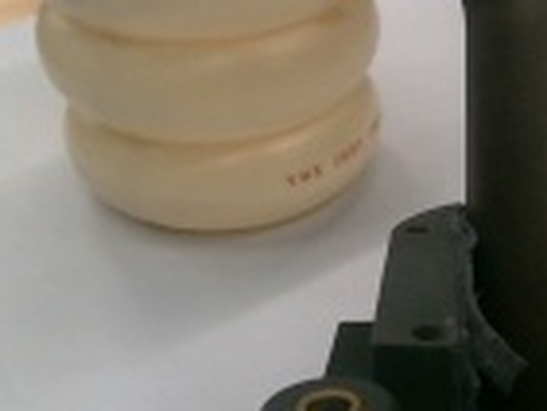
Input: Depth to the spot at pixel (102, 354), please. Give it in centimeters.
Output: 24.0
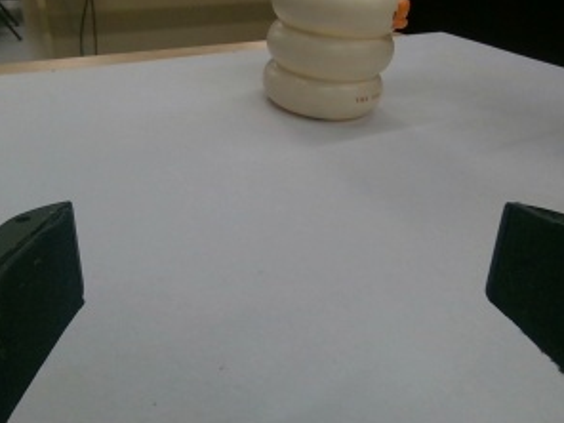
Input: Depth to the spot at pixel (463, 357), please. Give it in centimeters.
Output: 17.1
